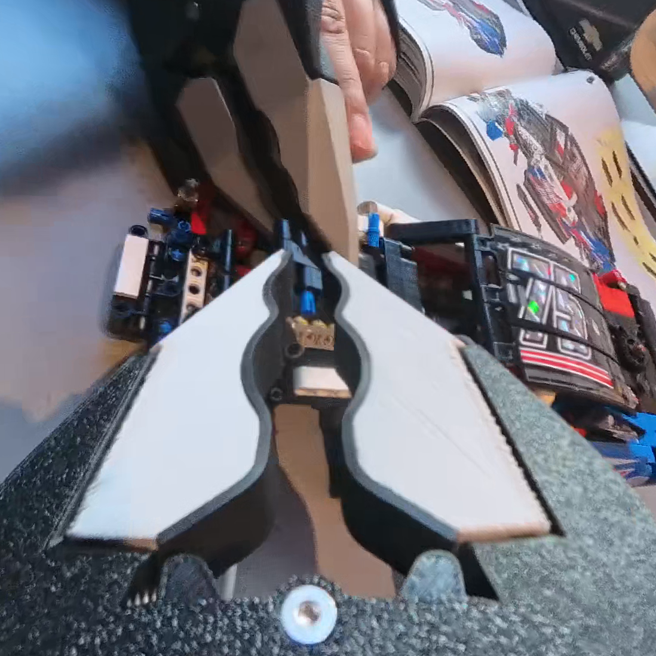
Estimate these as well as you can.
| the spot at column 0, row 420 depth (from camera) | 15.5 centimetres |
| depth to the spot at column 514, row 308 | 19.4 centimetres |
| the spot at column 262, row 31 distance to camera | 16.1 centimetres |
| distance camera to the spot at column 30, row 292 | 17.3 centimetres |
